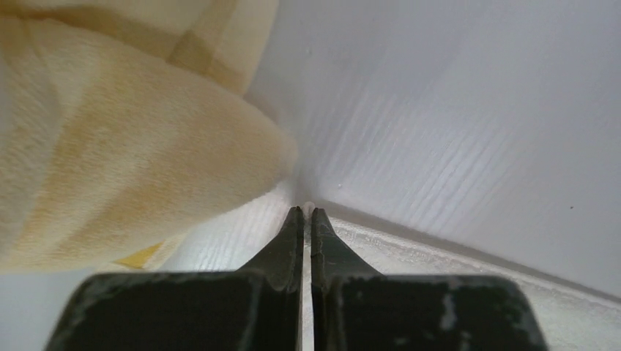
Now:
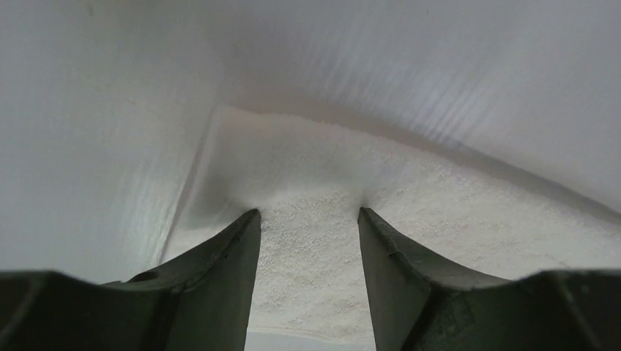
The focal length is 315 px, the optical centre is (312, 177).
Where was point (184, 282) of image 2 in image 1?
on the gripper
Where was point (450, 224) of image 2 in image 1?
out of view
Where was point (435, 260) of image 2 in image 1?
on the gripper
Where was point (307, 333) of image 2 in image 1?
out of view
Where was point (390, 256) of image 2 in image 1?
on the gripper
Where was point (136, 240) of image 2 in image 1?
out of view
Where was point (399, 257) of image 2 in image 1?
on the gripper
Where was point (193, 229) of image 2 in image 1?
out of view
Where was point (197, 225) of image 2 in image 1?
out of view
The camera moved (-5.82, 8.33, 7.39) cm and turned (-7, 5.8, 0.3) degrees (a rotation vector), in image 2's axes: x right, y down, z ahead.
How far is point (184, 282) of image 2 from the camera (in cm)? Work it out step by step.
Same point in image 1: it moves with the camera, so can't triangulate
Depth by eye ≈ 6.6 cm
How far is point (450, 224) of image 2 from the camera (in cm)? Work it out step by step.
Same point in image 1: out of view, so can't triangulate
Depth by eye ≈ 17.3 cm
